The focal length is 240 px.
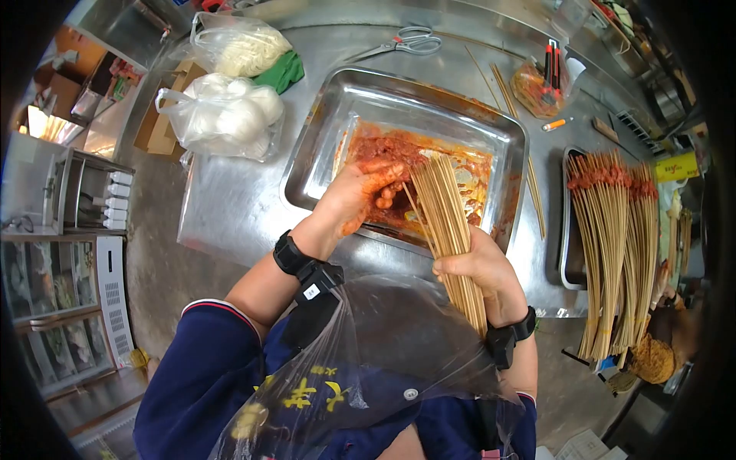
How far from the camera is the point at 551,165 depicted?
1.203 feet

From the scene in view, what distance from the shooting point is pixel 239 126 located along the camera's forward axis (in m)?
0.306

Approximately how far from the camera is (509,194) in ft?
1.141

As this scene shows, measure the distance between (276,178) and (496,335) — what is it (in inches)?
17.30

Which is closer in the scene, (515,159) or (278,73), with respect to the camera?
(515,159)

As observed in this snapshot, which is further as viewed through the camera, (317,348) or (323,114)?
(323,114)

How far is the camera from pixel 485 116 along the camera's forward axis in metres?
0.360

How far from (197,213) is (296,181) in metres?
0.263

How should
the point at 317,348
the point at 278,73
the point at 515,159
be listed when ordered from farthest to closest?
the point at 278,73 > the point at 515,159 > the point at 317,348

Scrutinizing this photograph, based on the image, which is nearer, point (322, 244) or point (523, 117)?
point (322, 244)

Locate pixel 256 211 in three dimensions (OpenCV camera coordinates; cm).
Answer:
(-19.5, -3.0, 41.6)

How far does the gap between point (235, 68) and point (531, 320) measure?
2.285ft

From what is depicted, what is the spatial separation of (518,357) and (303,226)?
0.332 metres

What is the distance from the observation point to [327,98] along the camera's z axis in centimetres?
38.5

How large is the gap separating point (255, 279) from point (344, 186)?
0.521 ft

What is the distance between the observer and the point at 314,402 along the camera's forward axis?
0.439ft

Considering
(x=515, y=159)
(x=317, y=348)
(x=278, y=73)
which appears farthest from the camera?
(x=278, y=73)

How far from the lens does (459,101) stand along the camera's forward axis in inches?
14.05

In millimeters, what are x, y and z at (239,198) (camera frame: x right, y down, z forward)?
(-237, -56, 419)

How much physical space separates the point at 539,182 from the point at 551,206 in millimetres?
55

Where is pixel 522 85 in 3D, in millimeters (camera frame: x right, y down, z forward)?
(335, -293, 335)

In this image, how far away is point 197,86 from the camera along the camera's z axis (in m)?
0.303

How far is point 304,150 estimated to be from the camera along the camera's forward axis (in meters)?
0.380
